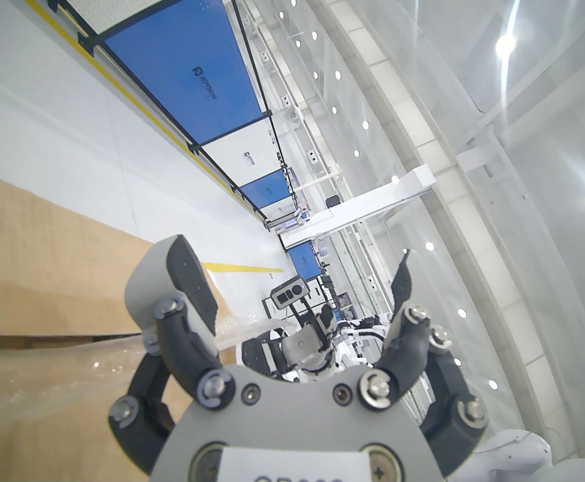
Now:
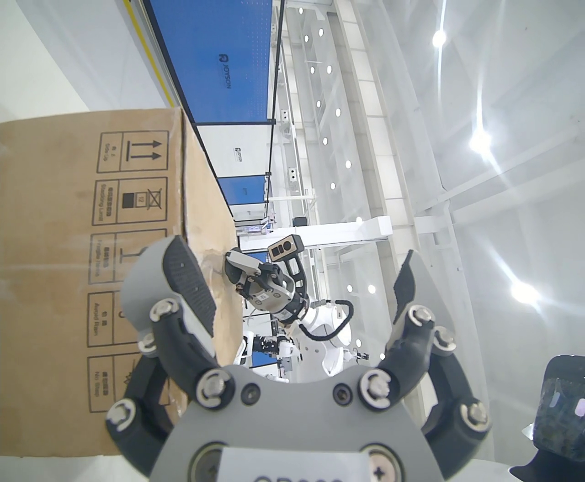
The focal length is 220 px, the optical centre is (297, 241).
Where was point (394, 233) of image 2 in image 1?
[438, 180]
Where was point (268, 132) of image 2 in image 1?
[268, 125]
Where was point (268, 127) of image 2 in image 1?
[266, 120]
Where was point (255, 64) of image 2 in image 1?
[229, 63]
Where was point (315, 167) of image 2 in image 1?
[332, 141]
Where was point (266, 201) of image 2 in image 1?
[292, 193]
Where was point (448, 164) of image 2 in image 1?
[477, 83]
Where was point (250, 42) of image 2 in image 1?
[216, 44]
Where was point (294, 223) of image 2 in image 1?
[328, 205]
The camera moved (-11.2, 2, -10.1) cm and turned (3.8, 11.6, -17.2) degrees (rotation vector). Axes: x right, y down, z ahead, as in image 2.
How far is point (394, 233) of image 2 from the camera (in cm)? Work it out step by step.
In image 1: (438, 180)
Lens distortion: small
With the camera's turn undone = (438, 180) rotated by (-3.8, -11.6, 17.2) degrees = (389, 234)
Shift in x = 389 − 394 = -5 px, too small to triangulate
Estimated depth ≈ 731.7 cm
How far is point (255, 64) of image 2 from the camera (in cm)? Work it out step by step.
In image 1: (229, 63)
Lens distortion: too large to triangulate
Estimated depth ≈ 207.3 cm
